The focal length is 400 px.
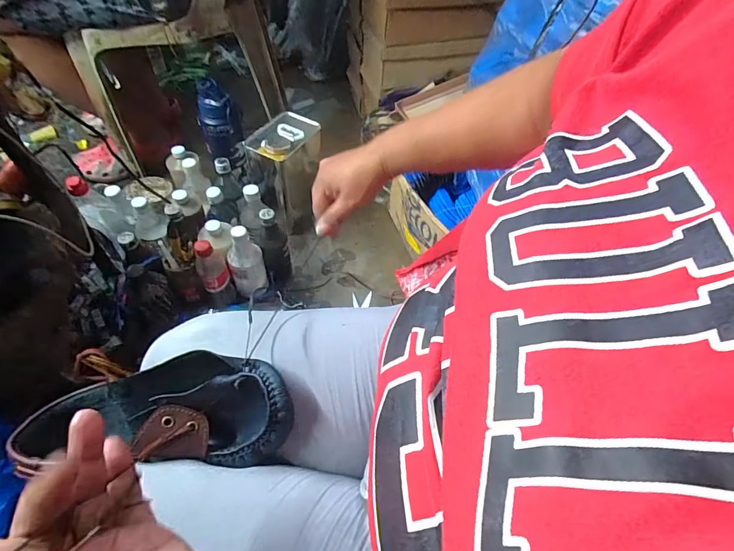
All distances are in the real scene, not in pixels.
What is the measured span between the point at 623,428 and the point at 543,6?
0.693 metres

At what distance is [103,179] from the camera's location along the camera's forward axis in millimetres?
1038

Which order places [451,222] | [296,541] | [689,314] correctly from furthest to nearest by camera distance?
[451,222]
[296,541]
[689,314]

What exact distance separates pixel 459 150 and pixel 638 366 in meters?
0.324

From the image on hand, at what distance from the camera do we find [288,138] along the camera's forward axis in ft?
2.807

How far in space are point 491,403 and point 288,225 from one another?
34.81 inches

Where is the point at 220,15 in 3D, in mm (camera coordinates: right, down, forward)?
(-303, -538, 822)

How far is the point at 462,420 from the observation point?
156 millimetres

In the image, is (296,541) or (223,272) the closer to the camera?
(296,541)

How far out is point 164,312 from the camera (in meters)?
0.771

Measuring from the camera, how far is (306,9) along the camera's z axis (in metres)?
1.308

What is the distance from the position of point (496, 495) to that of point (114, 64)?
1.373 m

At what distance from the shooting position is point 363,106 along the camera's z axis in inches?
50.93

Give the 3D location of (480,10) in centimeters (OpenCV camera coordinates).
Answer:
(26.9, -62.5, 94.0)

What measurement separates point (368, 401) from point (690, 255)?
0.251 metres

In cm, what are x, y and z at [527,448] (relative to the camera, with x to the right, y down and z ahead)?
(5.3, 5.7, 13.2)

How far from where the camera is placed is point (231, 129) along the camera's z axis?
0.884m

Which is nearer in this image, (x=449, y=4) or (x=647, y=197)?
(x=647, y=197)

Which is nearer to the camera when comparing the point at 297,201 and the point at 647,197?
the point at 647,197

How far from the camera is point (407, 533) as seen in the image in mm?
188

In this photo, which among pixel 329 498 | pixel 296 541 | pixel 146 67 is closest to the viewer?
pixel 296 541

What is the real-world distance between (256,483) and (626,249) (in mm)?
295

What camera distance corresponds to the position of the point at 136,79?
115.3cm
